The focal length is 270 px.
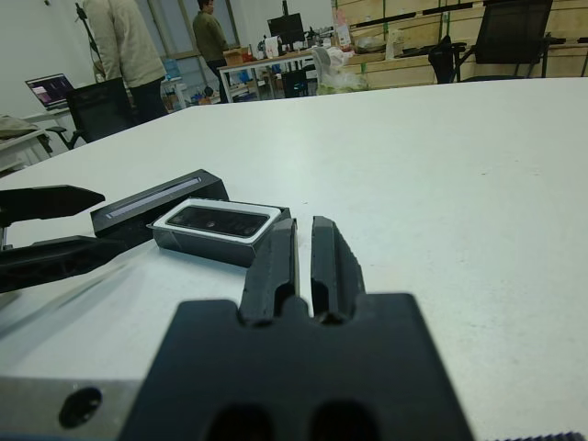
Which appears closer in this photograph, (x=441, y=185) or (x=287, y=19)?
(x=441, y=185)

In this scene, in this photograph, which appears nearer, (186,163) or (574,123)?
(574,123)

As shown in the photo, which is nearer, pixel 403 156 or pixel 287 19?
pixel 403 156

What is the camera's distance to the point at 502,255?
0.507ft

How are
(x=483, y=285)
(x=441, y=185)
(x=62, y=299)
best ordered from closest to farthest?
(x=483, y=285) < (x=62, y=299) < (x=441, y=185)

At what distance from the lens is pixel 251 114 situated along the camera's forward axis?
64.7 cm

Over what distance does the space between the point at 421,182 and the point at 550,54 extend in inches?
104.75

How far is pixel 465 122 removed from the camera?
356 millimetres

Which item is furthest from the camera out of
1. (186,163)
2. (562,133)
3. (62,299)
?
(186,163)

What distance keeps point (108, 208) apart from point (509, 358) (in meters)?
0.30

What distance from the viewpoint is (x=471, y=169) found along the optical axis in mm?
248

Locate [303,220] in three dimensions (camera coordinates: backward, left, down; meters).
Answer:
(-0.222, 0.000, -0.013)

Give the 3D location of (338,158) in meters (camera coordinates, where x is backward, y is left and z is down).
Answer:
(-0.322, -0.042, -0.092)

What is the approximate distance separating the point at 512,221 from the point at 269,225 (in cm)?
16.0

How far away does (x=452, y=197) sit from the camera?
0.703ft

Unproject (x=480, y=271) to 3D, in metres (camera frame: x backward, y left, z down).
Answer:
(-0.148, -0.096, 0.019)

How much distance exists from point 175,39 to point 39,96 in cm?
244.9

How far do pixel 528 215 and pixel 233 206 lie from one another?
0.684 feet

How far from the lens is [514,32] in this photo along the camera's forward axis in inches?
70.56

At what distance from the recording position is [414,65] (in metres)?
2.36

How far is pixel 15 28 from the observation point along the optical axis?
2236mm

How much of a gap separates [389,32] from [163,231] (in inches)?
129.49

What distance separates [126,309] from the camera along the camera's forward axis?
168mm
